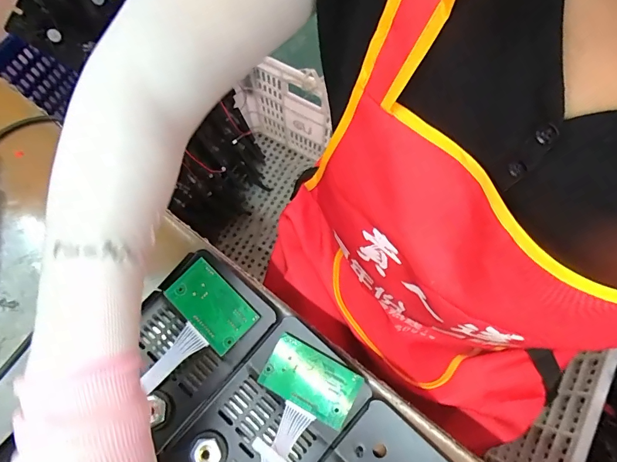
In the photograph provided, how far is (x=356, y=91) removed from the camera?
0.819 ft

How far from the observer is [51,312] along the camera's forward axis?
0.708 feet

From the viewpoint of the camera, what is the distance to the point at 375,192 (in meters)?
0.289

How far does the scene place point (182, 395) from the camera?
32.2cm

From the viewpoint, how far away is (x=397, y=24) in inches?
7.99

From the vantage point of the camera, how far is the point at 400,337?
0.499 m

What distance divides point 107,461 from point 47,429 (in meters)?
0.034

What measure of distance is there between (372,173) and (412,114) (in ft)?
0.210

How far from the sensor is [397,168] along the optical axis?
26.2 cm

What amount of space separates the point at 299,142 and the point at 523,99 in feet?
3.493

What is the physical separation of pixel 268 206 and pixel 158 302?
2.910 feet

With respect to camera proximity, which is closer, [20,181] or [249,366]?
[249,366]

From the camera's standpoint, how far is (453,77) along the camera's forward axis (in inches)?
7.90

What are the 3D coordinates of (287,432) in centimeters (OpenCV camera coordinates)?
(-1.7, 16.1, 31.0)

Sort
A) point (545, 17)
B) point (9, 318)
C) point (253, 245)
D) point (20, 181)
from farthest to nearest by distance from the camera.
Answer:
point (253, 245)
point (20, 181)
point (9, 318)
point (545, 17)

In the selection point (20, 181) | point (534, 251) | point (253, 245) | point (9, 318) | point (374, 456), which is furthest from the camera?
point (253, 245)

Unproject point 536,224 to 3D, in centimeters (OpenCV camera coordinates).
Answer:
(12.4, -0.4, 21.1)

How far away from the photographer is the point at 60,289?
0.714 ft

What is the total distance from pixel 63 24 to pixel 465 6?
1.194 metres

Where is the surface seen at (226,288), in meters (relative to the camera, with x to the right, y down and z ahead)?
(-0.071, 0.050, 0.336)

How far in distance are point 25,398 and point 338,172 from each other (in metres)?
0.246

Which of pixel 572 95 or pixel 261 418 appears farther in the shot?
pixel 261 418

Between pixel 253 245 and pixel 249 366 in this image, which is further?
pixel 253 245
